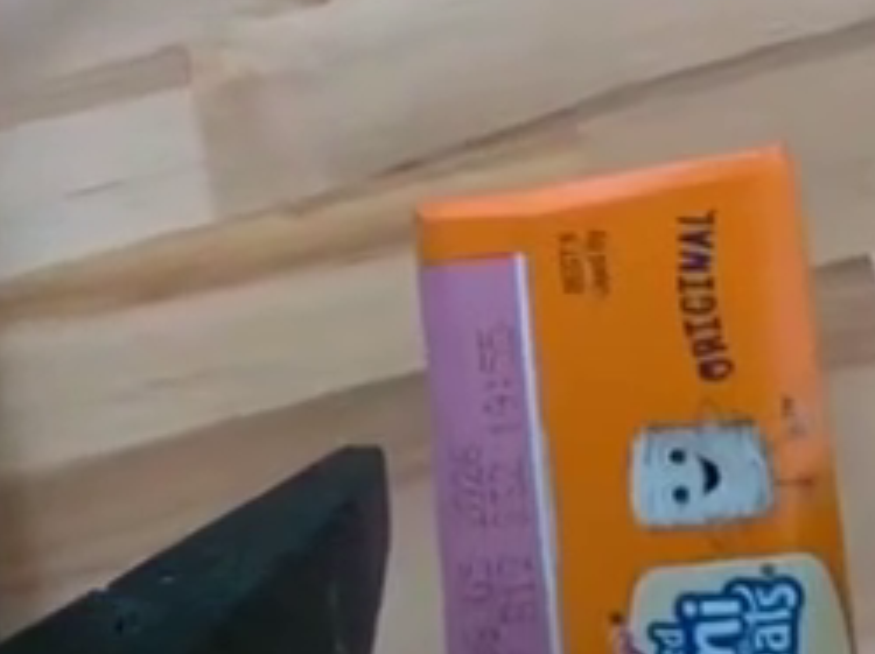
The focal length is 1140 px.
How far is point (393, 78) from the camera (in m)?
0.255
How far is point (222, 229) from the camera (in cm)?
25.2
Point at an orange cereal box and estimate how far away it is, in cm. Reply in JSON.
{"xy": [649, 529], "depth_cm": 11.5}
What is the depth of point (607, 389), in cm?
11.8
